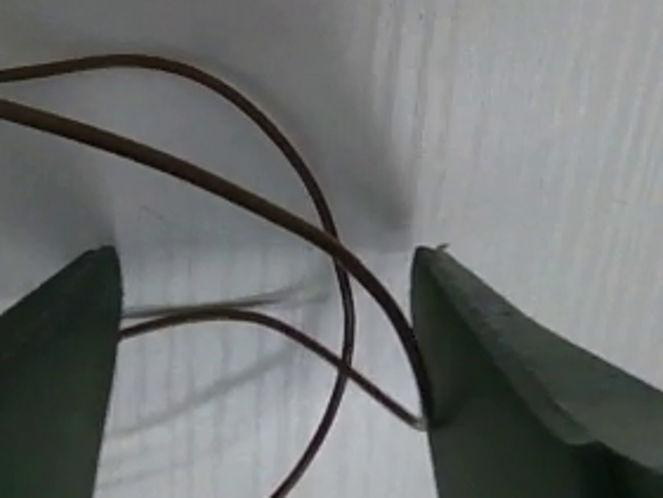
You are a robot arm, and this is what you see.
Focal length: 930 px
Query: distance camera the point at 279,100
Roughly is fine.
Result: 138mm.
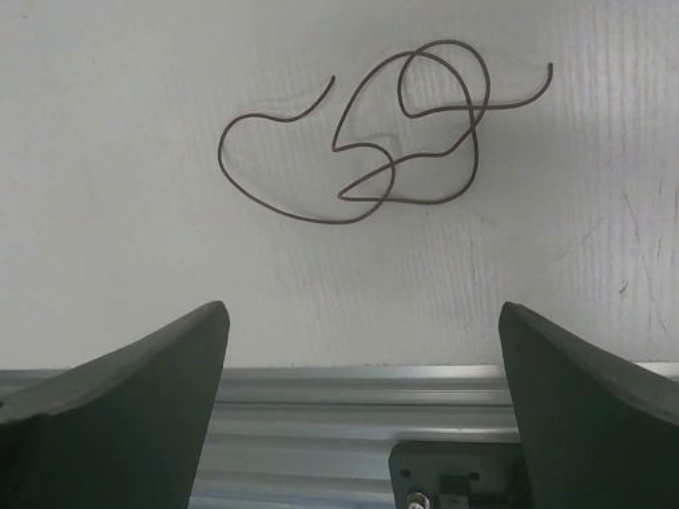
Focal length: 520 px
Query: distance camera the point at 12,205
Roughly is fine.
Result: 350mm.
